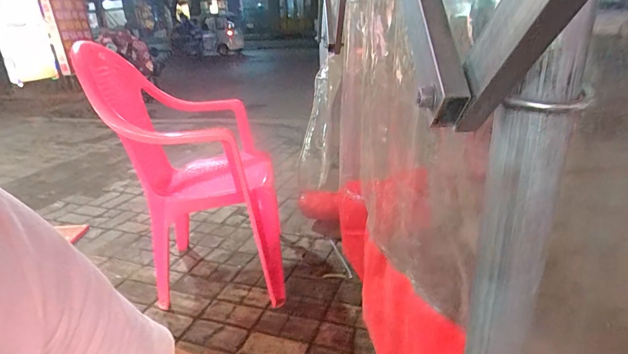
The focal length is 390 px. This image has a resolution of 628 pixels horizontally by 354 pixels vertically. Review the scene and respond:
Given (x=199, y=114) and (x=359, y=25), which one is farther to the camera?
(x=199, y=114)

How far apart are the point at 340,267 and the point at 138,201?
1.288 m

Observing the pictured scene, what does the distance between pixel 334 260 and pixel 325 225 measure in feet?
0.712

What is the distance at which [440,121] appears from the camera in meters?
0.315

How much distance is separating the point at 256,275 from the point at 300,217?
0.485m

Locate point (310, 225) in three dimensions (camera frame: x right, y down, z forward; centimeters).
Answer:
(-1.7, 23.2, 184.6)

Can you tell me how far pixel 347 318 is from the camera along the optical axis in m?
1.256

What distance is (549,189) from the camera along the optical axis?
0.318 metres

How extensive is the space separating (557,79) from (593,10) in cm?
4.9

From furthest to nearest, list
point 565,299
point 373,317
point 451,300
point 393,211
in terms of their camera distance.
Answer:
point 373,317 → point 393,211 → point 451,300 → point 565,299

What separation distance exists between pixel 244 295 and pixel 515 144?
123.0 cm

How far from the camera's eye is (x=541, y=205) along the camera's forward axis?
32.6 cm

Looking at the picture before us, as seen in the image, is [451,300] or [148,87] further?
[148,87]

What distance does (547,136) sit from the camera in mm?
299

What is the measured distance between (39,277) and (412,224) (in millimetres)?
619

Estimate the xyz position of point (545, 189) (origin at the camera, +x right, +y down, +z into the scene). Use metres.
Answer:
(0.190, 0.010, 0.318)

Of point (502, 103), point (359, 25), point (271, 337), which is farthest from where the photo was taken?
point (271, 337)

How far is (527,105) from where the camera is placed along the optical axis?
291 mm

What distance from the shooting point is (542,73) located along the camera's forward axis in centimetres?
28.9

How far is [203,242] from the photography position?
5.684 feet

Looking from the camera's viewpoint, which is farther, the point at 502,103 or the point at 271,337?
the point at 271,337

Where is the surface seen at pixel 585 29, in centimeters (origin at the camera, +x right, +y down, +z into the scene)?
(19.5, -10.6, 27.8)

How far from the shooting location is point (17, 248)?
0.722 ft
